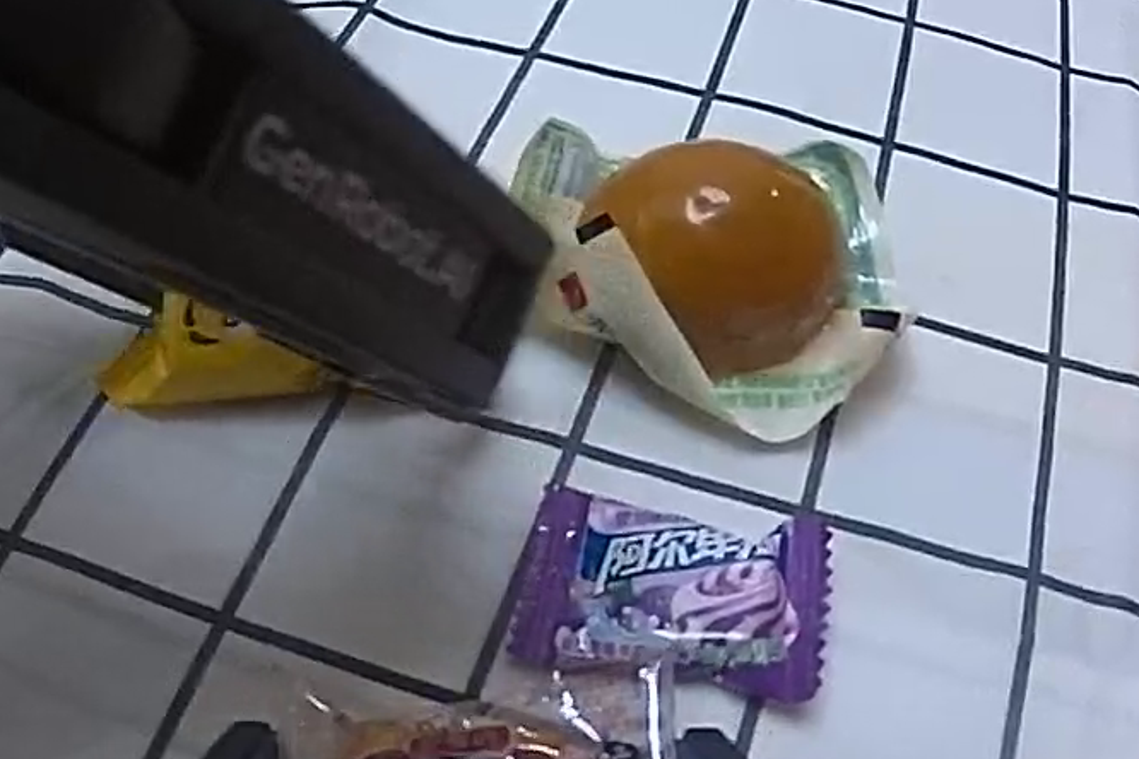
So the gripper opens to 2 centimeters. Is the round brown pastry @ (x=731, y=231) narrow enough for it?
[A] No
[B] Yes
[A]
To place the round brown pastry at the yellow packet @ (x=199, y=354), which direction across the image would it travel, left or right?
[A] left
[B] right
[A]
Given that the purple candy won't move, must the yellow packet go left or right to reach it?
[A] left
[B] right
[B]
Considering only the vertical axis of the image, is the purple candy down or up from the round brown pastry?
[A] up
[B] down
[B]
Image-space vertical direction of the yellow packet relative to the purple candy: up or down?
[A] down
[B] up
[B]
